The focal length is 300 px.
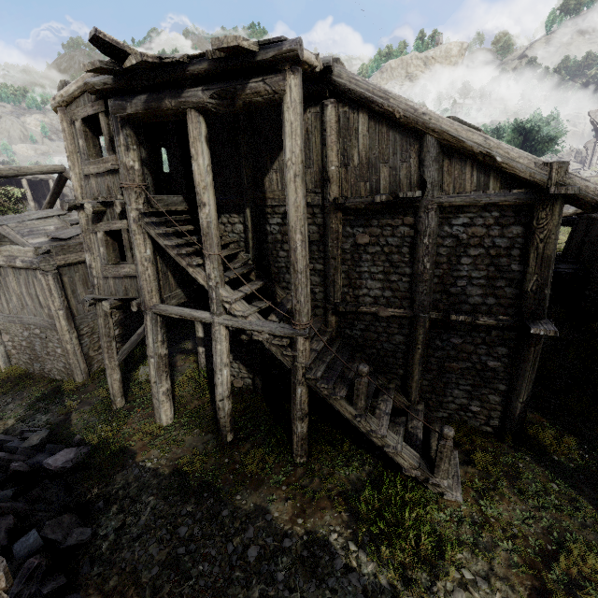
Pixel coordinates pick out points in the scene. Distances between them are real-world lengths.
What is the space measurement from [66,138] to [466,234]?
10.7 meters

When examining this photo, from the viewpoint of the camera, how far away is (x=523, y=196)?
6461mm

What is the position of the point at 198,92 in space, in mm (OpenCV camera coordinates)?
(-2064, -4253, 6145)

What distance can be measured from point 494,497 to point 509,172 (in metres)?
7.09

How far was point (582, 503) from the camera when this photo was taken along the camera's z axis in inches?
251

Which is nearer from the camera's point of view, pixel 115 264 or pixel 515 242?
pixel 515 242

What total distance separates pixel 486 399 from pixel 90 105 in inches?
502

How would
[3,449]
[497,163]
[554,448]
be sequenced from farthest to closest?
[3,449] > [554,448] > [497,163]

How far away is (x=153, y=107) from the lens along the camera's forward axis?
6.61 metres

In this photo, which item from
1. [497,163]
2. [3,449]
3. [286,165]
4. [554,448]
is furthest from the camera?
[3,449]

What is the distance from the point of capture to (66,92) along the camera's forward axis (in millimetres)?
7598

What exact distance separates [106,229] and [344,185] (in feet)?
22.1

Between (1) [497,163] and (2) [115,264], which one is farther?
(2) [115,264]

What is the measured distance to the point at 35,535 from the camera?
20.7 feet

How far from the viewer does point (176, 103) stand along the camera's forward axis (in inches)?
251

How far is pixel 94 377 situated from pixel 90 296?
531 centimetres

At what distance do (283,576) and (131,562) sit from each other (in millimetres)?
3251

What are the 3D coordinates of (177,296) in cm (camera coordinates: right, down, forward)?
(-378, -7, 934)

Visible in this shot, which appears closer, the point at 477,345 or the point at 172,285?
the point at 477,345

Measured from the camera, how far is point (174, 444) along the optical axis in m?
8.99

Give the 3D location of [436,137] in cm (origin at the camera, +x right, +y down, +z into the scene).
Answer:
(309, -362, 671)

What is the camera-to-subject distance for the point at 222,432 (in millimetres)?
8812

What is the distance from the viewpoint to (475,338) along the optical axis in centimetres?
766
